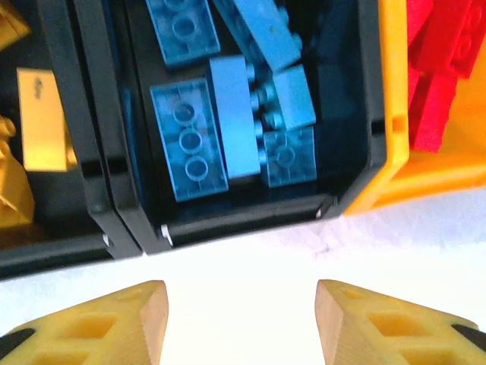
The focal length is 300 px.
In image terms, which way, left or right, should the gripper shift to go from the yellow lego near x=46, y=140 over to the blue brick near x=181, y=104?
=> right
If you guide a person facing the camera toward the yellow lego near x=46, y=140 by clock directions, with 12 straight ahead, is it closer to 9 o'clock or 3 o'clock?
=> 3 o'clock
